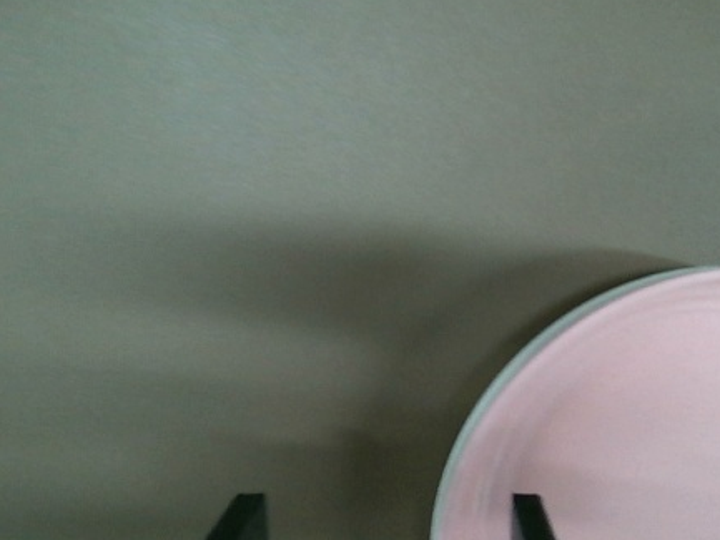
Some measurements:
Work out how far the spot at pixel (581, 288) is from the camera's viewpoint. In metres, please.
0.230 m
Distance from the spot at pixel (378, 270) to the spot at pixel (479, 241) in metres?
0.037 m
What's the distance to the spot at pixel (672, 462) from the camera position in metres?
0.228 m
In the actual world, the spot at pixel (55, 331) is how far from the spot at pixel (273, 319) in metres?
0.071 m
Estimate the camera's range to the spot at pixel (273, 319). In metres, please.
0.227 m
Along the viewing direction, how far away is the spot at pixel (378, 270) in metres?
0.226 m
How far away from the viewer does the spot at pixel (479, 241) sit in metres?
0.226 m
